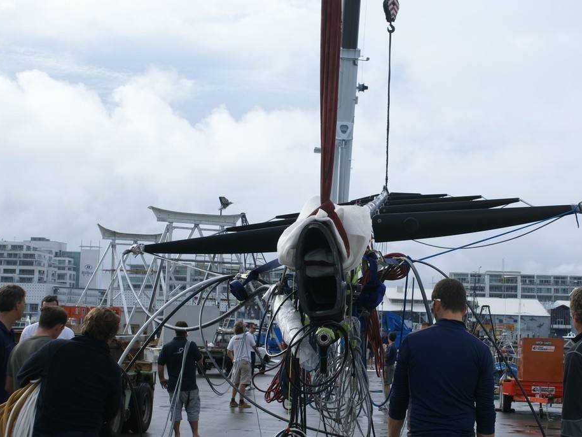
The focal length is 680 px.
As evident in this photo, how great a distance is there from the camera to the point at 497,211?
5590mm

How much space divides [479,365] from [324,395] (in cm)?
161

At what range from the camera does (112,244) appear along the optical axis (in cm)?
3831

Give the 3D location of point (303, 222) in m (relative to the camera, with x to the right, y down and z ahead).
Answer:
(0.08, 0.02, 4.38)

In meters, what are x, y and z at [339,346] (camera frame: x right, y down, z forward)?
(0.37, 0.98, 5.21)

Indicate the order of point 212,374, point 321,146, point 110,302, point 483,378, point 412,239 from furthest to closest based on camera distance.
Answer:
point 110,302
point 212,374
point 412,239
point 321,146
point 483,378

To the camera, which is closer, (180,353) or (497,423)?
(180,353)

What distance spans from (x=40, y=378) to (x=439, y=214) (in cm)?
320

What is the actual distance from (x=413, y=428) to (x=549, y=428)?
9.83 meters

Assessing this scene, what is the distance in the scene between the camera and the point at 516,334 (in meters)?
59.5

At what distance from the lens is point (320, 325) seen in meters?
4.42

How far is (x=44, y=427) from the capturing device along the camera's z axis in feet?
13.7

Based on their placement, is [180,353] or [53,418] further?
[180,353]

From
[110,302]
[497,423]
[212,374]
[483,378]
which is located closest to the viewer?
[483,378]

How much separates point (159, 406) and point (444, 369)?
11100 millimetres

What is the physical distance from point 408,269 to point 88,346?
281 centimetres

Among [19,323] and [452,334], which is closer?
[452,334]

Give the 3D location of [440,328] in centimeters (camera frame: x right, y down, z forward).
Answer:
(86, 63, 394)

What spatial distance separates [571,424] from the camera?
12.7ft

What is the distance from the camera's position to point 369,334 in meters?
5.65

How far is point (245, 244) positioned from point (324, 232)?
182 centimetres

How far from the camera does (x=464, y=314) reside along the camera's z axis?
13.3 feet

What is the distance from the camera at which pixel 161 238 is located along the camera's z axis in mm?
32543
